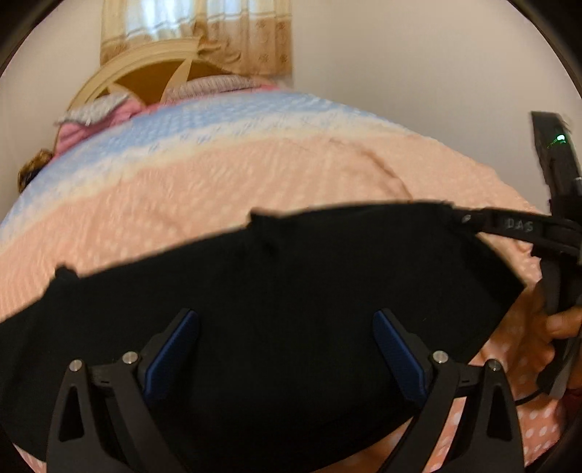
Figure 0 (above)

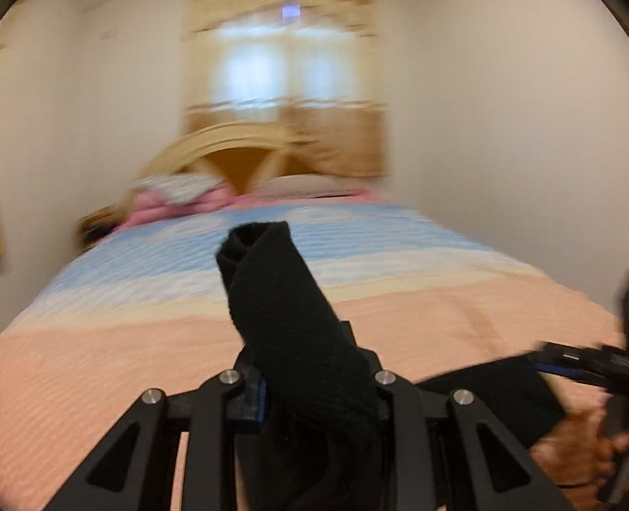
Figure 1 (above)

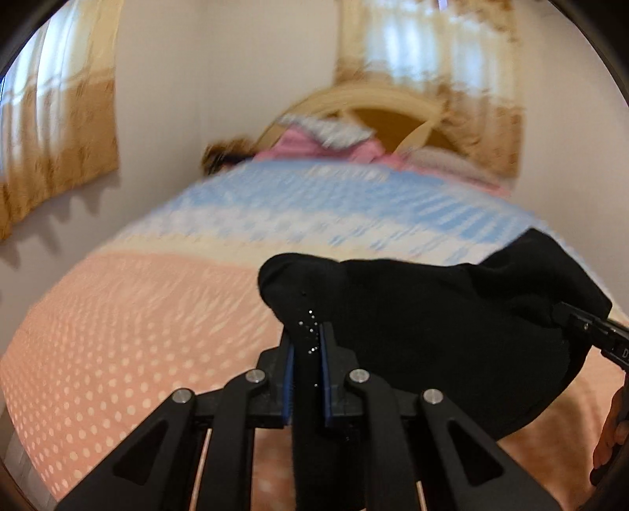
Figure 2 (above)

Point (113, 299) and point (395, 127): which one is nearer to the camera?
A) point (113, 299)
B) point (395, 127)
A
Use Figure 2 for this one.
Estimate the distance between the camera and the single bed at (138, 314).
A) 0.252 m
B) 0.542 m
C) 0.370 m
A
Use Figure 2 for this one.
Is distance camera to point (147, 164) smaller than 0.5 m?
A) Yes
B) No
B
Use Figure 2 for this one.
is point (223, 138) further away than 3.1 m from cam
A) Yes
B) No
B
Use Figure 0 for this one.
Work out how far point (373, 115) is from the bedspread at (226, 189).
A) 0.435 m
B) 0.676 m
B
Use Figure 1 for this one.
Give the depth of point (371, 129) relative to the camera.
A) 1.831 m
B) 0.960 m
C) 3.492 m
A
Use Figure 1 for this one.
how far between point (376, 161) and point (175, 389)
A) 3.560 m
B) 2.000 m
B
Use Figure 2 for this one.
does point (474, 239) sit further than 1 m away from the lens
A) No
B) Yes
A
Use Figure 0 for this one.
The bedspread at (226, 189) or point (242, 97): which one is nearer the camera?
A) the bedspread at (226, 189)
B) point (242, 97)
A
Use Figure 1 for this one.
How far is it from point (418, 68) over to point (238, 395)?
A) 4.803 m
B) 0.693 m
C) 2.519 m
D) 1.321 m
C
